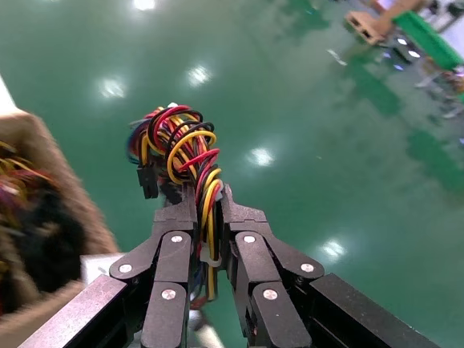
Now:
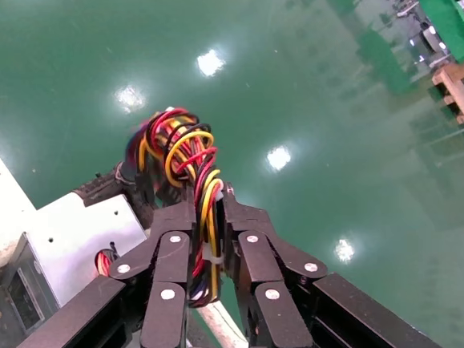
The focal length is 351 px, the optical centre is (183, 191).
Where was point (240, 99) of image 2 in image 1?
[286, 201]
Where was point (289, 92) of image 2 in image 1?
[334, 194]
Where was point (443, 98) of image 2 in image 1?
out of view
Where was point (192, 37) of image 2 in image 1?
[243, 148]
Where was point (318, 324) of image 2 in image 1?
on the gripper
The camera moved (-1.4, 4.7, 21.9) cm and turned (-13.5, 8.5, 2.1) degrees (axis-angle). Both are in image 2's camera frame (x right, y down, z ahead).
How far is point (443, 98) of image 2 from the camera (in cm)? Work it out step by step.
Match in image 1: out of view, so can't triangulate
Depth ≈ 369.6 cm
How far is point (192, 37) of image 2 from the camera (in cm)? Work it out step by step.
Match in image 1: (243, 148)
Lens distortion: small
Without the rotation = (243, 148) rotated by (13.5, -8.5, -2.1) degrees = (189, 60)
Shift in y = 60 - 37 = 23 px
Pixels from centre = 60 - 191 = -131 px
Depth = (focal length * move down - pixels from centre * move ahead) / shift = (351 * 4.7 - (-131) * 21.9) / 23 = (1649.7 - (-2868.9)) / 23 = 4518.6 / 23 = 196.5 cm
